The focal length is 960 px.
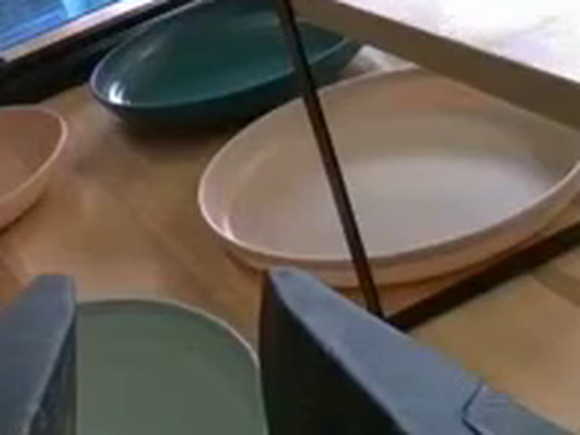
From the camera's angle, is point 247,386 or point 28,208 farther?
point 28,208

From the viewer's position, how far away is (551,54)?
0.764ft

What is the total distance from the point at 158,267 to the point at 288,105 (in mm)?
138

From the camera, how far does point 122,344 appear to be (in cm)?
41.7

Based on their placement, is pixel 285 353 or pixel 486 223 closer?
pixel 285 353

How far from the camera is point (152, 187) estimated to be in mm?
563

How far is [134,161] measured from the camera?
60.3 cm

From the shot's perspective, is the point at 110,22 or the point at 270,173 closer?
the point at 270,173

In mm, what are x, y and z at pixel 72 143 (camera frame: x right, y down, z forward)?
(-151, -51, 653)

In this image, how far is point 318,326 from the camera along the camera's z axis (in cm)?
9.1

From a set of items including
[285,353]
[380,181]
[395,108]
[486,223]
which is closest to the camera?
[285,353]

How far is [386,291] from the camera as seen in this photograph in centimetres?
42.3

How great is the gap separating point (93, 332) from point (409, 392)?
0.36 metres

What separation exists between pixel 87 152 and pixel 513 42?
431mm

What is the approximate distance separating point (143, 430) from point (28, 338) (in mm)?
304

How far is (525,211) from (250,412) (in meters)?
0.14

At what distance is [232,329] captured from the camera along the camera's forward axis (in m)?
0.39

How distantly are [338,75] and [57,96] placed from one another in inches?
9.84

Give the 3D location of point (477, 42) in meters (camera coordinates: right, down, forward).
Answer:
(0.045, -0.043, 0.248)

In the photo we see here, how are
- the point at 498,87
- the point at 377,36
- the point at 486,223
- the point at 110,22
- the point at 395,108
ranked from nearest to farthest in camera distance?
the point at 498,87
the point at 377,36
the point at 486,223
the point at 395,108
the point at 110,22

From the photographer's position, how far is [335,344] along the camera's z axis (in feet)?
0.29

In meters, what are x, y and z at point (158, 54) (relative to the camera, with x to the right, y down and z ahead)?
(-0.098, -0.120, 0.702)

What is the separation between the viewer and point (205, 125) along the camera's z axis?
0.62 m
